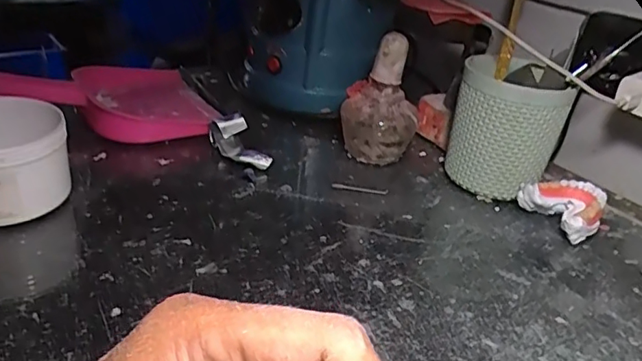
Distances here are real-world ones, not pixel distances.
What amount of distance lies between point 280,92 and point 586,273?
0.350 meters

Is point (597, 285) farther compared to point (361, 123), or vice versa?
point (361, 123)

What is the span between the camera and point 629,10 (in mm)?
707

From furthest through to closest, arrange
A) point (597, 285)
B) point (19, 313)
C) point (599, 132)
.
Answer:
point (599, 132) → point (597, 285) → point (19, 313)

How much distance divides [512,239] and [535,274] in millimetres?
45

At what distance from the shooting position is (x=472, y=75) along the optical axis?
1.482 ft

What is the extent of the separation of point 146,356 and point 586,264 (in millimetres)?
372

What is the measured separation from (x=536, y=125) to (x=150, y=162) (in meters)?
0.335

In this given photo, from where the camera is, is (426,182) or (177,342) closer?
(177,342)

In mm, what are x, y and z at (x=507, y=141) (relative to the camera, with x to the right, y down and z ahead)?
(156, -32, 451)

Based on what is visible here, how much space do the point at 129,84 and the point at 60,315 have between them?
36.2 cm

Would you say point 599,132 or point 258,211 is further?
point 599,132

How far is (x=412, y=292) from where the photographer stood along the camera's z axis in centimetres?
36.2

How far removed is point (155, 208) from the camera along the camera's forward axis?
414 millimetres

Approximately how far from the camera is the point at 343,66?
570 mm

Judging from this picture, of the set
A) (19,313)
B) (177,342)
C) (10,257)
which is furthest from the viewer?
(10,257)

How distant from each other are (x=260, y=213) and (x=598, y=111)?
1.189 feet

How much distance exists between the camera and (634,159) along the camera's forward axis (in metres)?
0.532

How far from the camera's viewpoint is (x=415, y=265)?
0.389 meters

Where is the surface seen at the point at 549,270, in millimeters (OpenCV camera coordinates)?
(171, 68, 404)

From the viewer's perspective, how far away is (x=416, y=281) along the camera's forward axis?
1.224ft

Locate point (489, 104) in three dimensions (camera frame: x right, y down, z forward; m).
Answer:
(0.138, -0.062, 0.442)

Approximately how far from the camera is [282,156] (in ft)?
1.654
